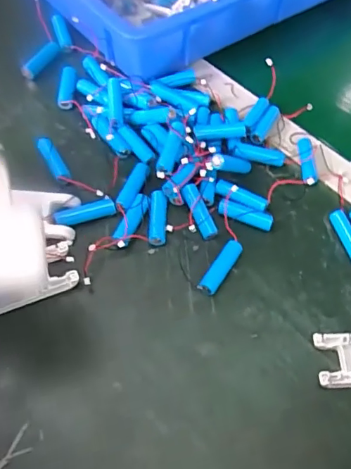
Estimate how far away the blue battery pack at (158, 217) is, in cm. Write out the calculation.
Opposite edges: (158, 189), (156, 246)
Actual span ≈ 5.0 cm
Span in pixels = √((158 − 156)² + (246 − 189)²) = 57 px
Focal length ≈ 470 px
Distance = focal length × actual span ÷ span in pixels = 470 × 5.0 ÷ 57 = 41.2 cm
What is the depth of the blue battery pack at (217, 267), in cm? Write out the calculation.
Opposite edges: (239, 242), (203, 292)
Actual span ≈ 5.2 cm
Span in pixels = √((239 − 203)² + (292 − 242)²) = 62 px
Distance = focal length × actual span ÷ span in pixels = 470 × 5.2 ÷ 62 = 39.4 cm
